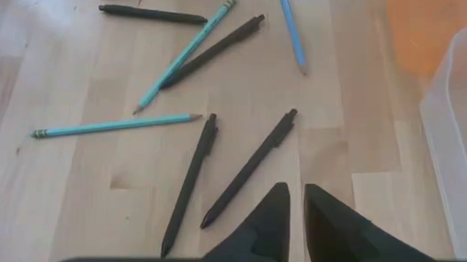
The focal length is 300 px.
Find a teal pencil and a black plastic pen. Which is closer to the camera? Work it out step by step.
Teal pencil: at (182, 118), depth: about 31.1 cm
Black plastic pen: at (247, 29), depth: about 34.7 cm
Compare the depths: 31.1 < 34.7
Answer: teal pencil
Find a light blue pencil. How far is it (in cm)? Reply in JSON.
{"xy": [149, 96], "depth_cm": 32.4}
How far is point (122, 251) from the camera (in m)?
0.270
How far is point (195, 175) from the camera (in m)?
0.289
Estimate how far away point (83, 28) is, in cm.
37.4
